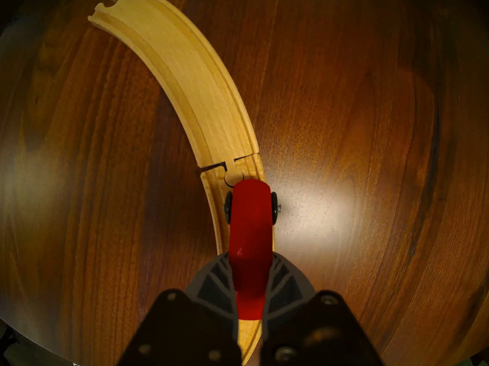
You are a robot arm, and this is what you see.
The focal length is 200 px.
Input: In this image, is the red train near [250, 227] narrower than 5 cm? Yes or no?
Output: yes
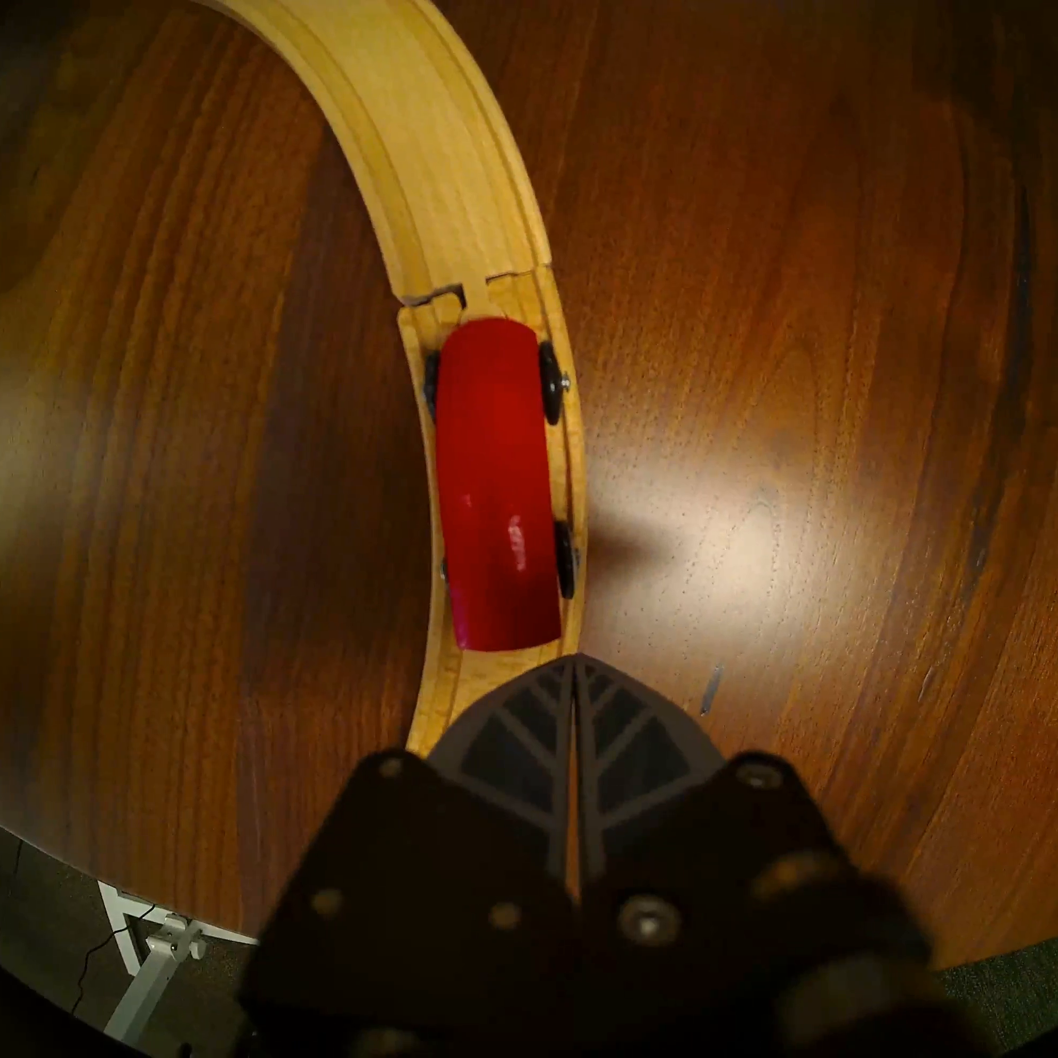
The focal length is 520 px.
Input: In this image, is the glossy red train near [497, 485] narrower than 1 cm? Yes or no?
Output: no
